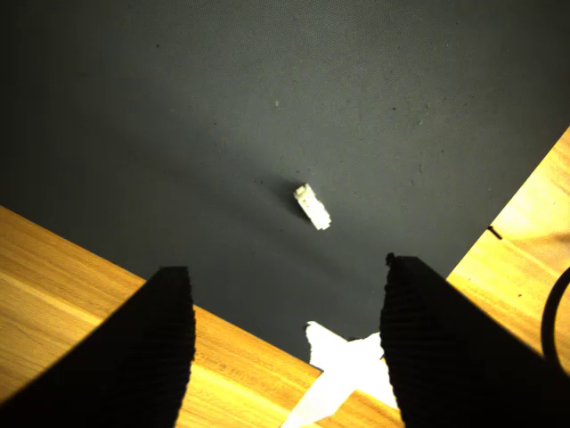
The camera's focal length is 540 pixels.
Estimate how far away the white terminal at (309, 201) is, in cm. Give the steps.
Real size ≈ 2.5 cm
Endpoints: (299, 187), (327, 227)
Size in the image = √((327 - 299)² + (227 - 187)²) = 49 px
Distance from the camera = focal length · real size / size in the image = 540 · 2.5 / 49 = 27.6 cm
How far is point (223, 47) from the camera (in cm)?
26.1
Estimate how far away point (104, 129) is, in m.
0.269
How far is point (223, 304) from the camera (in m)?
0.297
